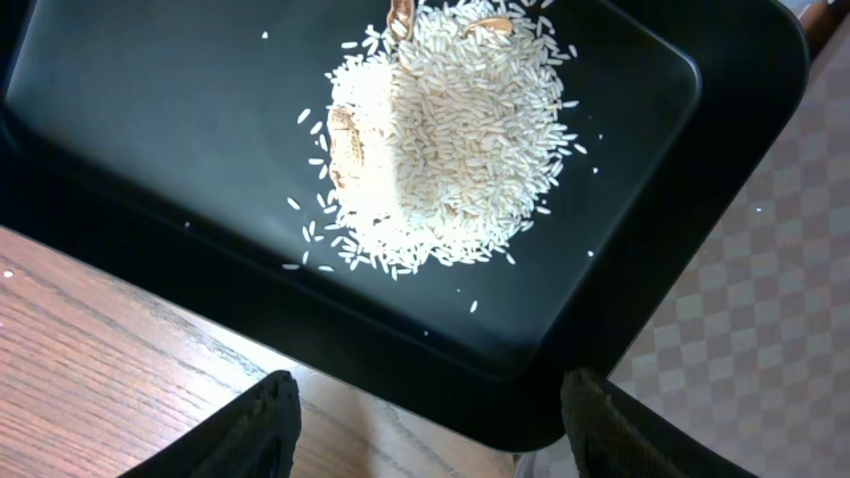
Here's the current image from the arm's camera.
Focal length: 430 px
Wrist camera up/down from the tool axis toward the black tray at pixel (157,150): up
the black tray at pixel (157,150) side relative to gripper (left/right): left
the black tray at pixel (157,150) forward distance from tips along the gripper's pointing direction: 104 mm
